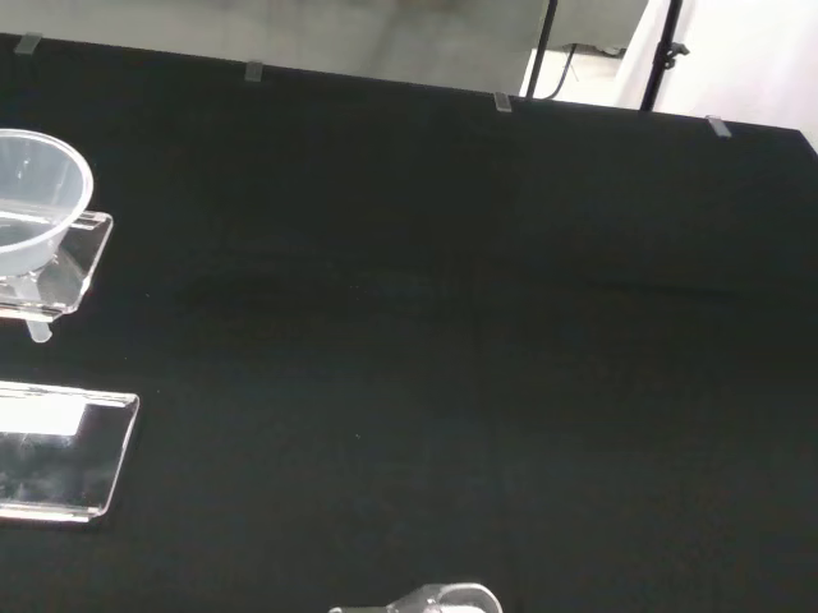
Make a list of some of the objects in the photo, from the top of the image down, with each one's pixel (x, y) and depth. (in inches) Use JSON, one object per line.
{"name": "black tripod stand", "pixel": [667, 50], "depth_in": 45.8}
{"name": "clear plastic bowl", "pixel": [45, 184], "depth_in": 16.3}
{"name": "clear acrylic stand", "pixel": [38, 298], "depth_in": 15.2}
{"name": "clear acrylic stand", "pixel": [63, 450], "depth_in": 20.9}

